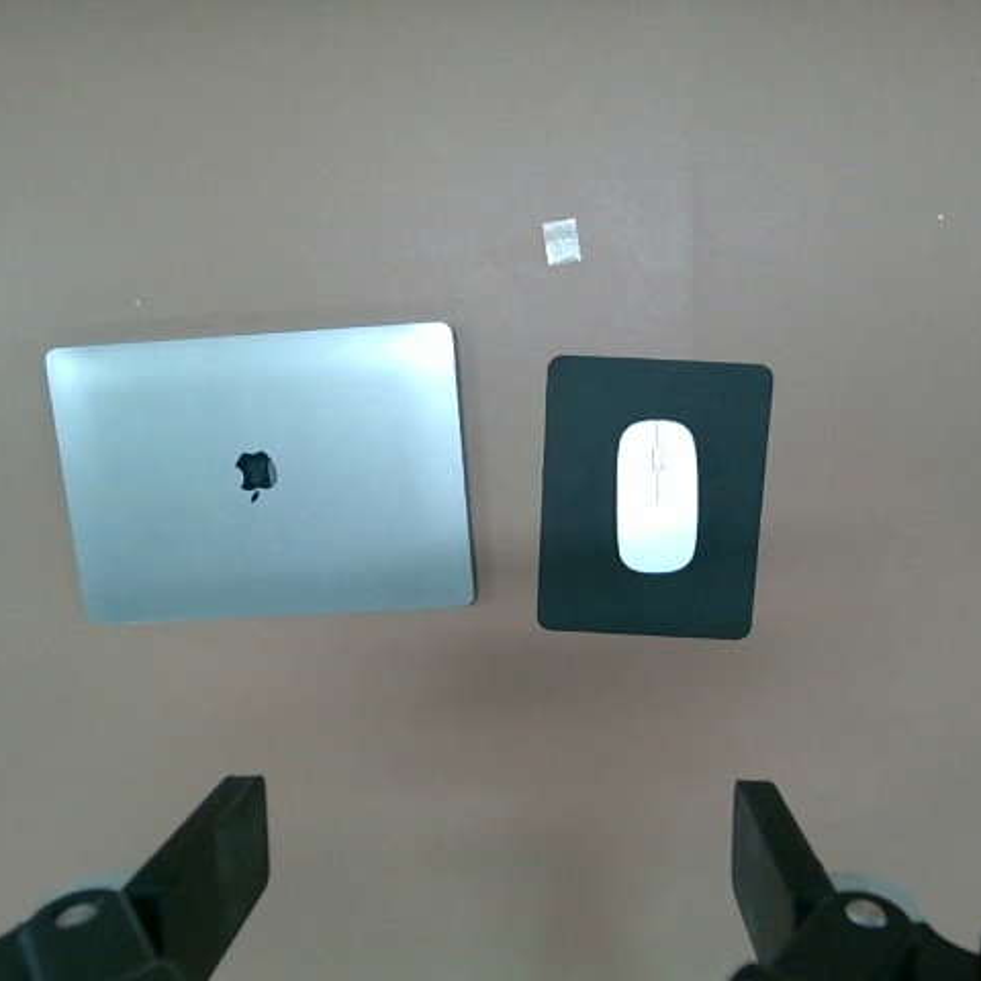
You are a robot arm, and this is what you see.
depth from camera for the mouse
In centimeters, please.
59.1
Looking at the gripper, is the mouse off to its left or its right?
right
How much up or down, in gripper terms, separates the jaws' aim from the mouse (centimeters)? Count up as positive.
+2.7
